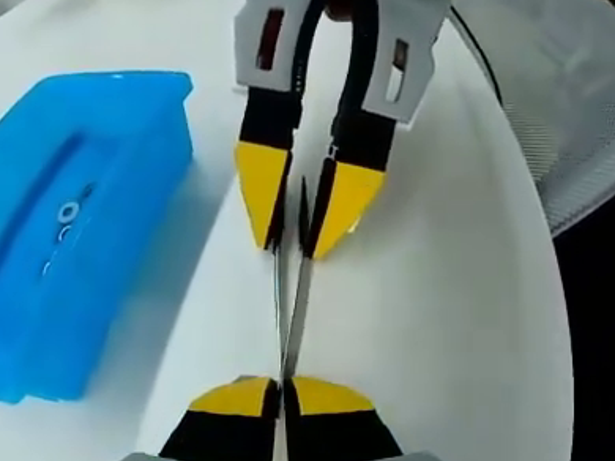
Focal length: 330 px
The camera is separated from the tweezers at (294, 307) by 5.6 inches.
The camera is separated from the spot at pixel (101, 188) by 4.3 inches.
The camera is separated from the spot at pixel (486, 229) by 6.9 inches.
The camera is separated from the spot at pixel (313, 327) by 5.4 inches.
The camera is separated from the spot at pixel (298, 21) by 4.3 inches.
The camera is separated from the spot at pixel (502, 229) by 6.9 inches.
